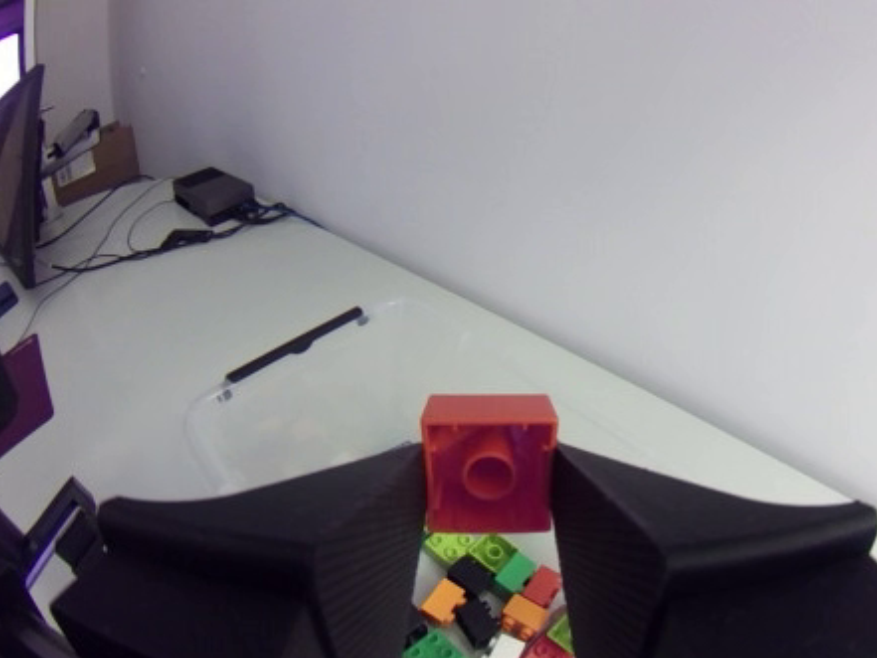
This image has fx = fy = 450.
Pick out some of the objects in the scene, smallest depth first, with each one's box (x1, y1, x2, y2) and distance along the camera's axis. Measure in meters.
- black toy brick: [455, 598, 499, 650], 0.277 m
- orange toy brick: [501, 594, 547, 640], 0.283 m
- orange toy brick: [420, 578, 465, 626], 0.286 m
- green toy brick: [495, 553, 537, 594], 0.307 m
- black toy brick: [447, 555, 493, 600], 0.309 m
- clear plastic lid: [187, 300, 535, 493], 0.327 m
- green toy brick: [424, 533, 477, 567], 0.334 m
- green toy brick: [469, 535, 517, 575], 0.339 m

